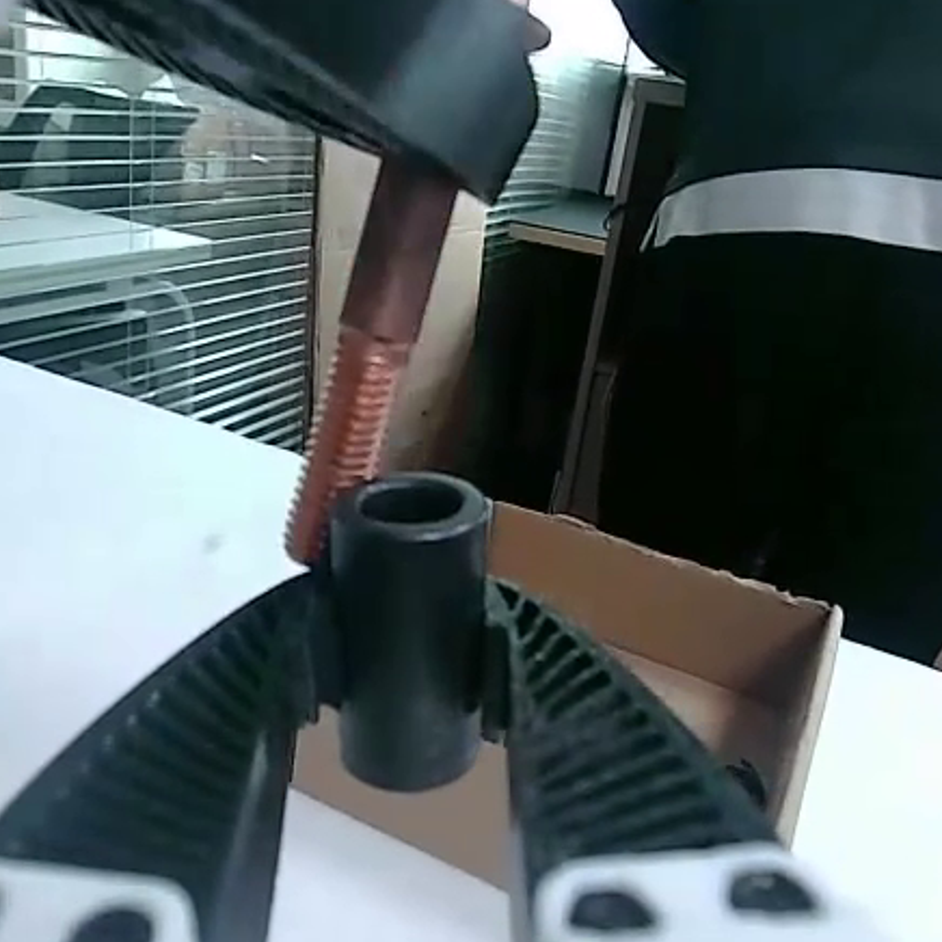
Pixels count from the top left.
range to the bolt located at (364, 368) (millimeters): 130
range to the black sleeve located at (407, 627) (millimeters): 131
estimated width of the black sleeve located at (407, 627) (millimeters): 21
approx. length of the black sleeve located at (407, 627) (millimeters): 46
